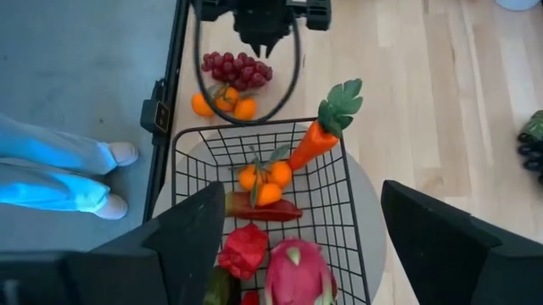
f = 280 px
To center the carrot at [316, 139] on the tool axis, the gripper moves 4.6 centimeters to the right and 5.0 centimeters down.
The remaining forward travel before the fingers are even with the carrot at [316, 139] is 23.5 centimeters.
